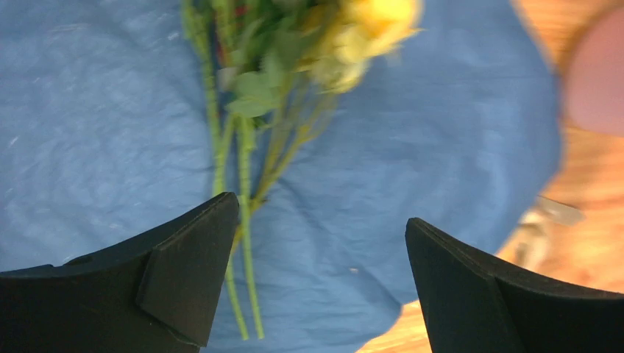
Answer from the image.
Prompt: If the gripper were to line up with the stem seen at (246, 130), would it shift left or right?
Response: left

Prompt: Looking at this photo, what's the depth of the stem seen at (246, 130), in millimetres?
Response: 230 mm

